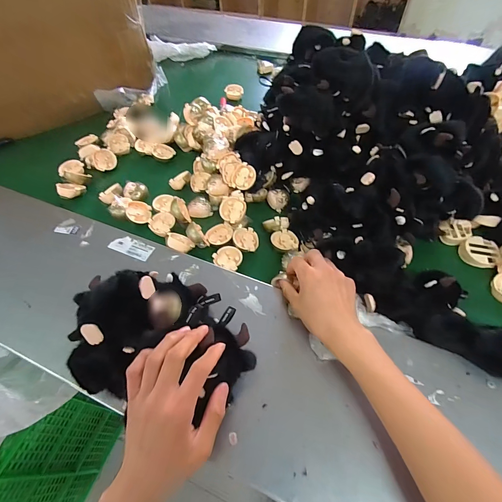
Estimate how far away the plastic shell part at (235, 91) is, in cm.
83.9
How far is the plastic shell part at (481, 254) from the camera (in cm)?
50.1
